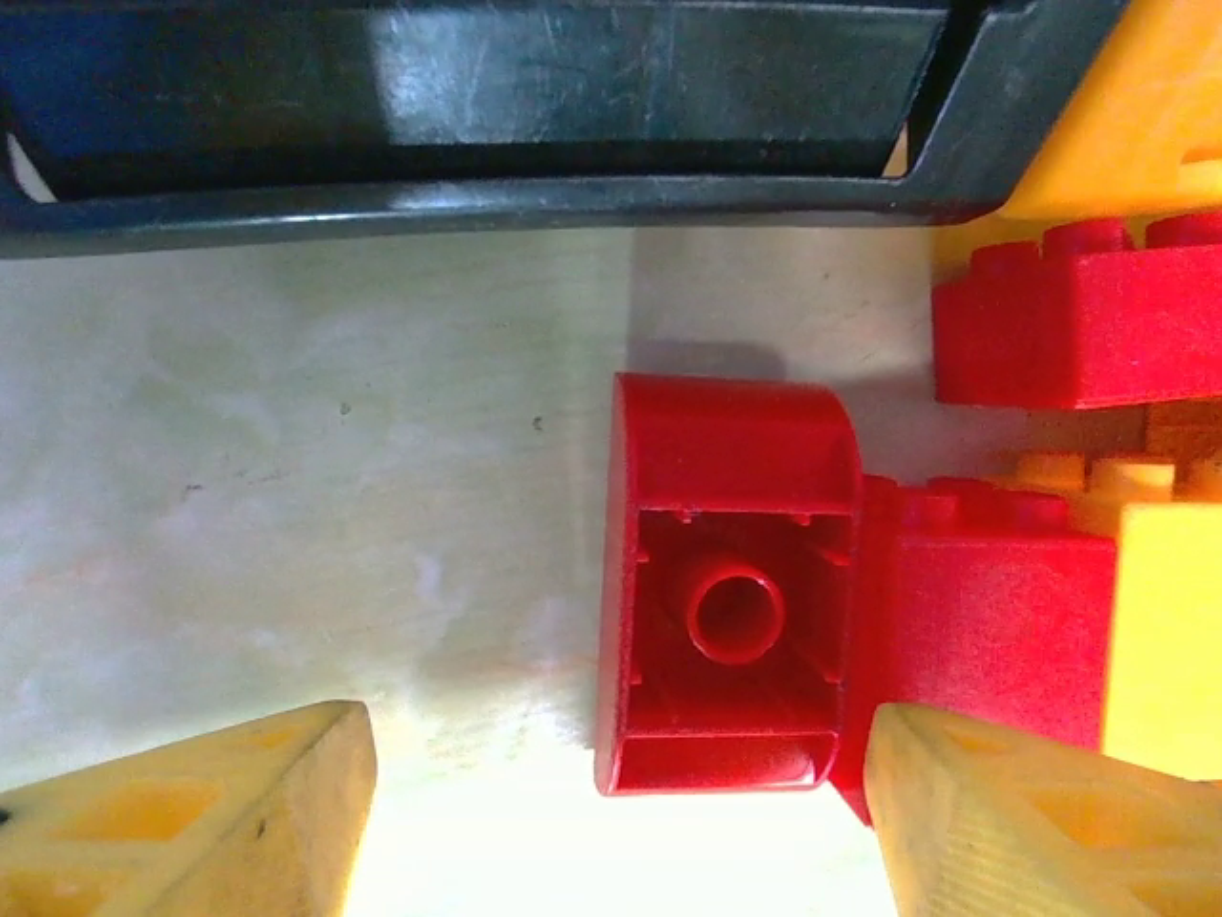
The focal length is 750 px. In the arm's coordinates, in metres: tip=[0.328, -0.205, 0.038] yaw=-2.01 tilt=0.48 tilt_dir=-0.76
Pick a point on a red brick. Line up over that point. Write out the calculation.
Red brick: pixel (726, 602)
Spot straight below the gripper: (613, 678)
Offset right in the image ≈ 0.017 m
Offset up in the image ≈ 0.009 m
Image right, in the arm's axes = (cos(yaw), sin(yaw)) = (cos(-2.01), sin(-2.01)) = (-0.425, -0.905)
Image up, in the arm's axes = (-sin(yaw), cos(yaw)) = (0.905, -0.425)
Move = offset right · image right + offset up · image up = 0.017 · (-0.425, -0.905) + 0.009 · (0.905, -0.425) = (0.001, -0.019) m
Goal = tip + move = (0.328, -0.205) + (0.001, -0.019) = (0.329, -0.224) m
Distance to move = √(0.001² + (-0.019)²) = 0.019 m
Lined up to begin with (within 0.02 m)? 0.019 < 0.02, so yes
